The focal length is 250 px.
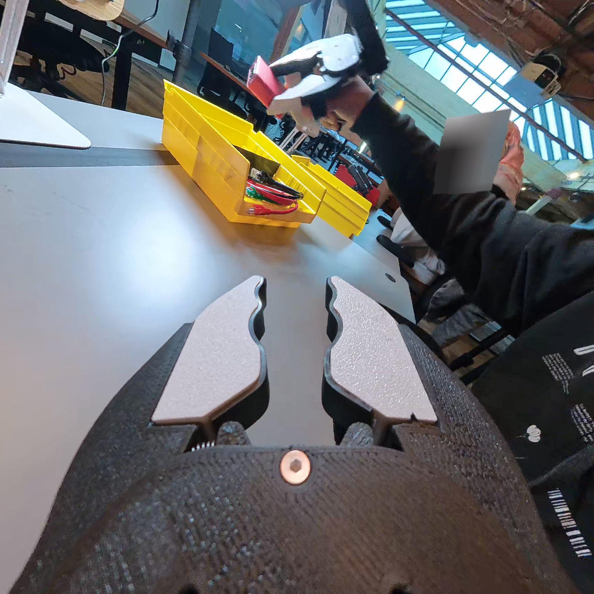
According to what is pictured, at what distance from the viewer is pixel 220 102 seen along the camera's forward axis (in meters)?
3.032

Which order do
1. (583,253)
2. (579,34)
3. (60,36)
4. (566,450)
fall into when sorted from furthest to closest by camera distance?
(579,34)
(60,36)
(583,253)
(566,450)

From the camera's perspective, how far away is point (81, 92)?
2.104 metres

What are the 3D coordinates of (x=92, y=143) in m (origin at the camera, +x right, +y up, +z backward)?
(-0.305, 0.229, -0.371)

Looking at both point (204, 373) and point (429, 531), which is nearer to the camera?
point (429, 531)

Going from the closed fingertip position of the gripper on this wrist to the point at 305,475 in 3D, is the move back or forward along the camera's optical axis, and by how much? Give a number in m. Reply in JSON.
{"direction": "back", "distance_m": 0.095}

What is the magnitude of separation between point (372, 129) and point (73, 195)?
0.442 meters

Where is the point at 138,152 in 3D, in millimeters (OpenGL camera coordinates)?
(-271, 247, -425)

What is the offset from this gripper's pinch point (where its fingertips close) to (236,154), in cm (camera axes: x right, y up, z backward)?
(-8.8, 19.9, -21.9)

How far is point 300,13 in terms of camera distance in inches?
155.69

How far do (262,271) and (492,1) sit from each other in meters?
5.706

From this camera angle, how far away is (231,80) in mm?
2846

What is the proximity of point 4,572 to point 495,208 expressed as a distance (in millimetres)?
587

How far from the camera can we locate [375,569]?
3.8 centimetres

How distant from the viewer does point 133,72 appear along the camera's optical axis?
11.409ft

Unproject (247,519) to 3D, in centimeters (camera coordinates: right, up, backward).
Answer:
(-0.8, -3.8, -4.3)

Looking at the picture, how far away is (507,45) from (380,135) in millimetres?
5341

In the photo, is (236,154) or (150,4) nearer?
(236,154)

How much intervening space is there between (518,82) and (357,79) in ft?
15.978

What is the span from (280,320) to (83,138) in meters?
0.389

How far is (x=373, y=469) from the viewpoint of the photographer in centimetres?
5.0

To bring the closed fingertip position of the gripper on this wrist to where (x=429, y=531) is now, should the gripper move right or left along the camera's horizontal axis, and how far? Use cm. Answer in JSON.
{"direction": "right", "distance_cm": 2.3}

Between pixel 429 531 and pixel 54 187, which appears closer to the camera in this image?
pixel 429 531

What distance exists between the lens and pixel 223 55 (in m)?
3.004

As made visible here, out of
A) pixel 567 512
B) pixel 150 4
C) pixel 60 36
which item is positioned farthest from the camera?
pixel 150 4

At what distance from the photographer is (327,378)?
0.073 m

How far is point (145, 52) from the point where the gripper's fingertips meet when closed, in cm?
225.7
